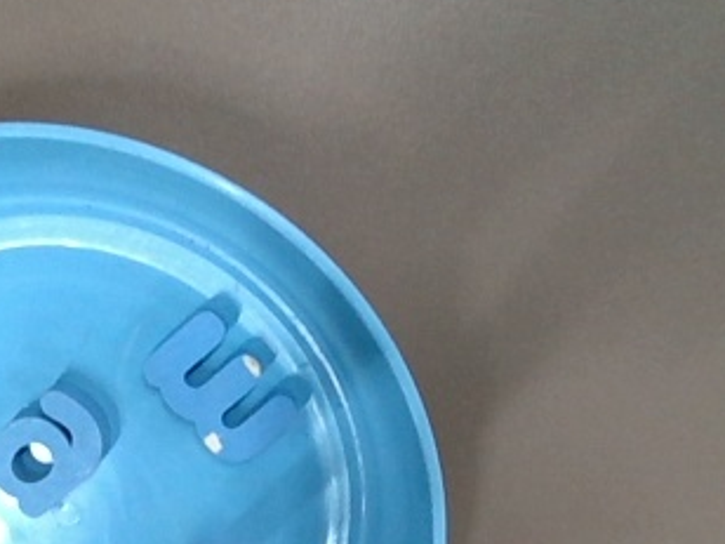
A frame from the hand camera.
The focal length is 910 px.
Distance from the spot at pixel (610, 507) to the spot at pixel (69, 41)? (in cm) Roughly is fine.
approx. 18 cm

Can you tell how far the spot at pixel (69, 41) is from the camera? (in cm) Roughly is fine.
approx. 22 cm

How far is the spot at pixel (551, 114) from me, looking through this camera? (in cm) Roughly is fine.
approx. 23 cm

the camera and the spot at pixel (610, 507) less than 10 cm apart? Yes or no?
no

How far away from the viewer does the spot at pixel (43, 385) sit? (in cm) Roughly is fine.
approx. 23 cm

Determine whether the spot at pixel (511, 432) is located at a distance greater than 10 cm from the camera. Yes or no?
yes

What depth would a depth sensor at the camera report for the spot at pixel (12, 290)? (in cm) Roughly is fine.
approx. 22 cm

